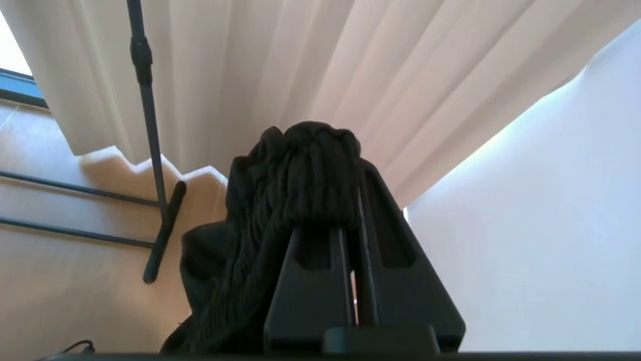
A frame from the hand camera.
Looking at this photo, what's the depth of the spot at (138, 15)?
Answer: about 511 millimeters
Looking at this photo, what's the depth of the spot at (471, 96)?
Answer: about 927 millimeters
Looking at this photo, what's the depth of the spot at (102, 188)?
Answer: about 1241 millimeters
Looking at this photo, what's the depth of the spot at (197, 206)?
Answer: about 1326 millimeters
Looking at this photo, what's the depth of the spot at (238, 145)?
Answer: about 1181 millimeters
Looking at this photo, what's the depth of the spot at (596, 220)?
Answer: about 732 millimeters
